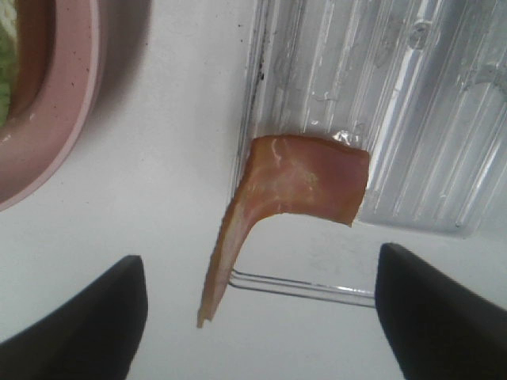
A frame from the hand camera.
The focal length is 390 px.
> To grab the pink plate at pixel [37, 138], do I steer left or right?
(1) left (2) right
(1) left
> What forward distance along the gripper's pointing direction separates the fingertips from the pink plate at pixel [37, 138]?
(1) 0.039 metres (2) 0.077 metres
(2) 0.077 metres
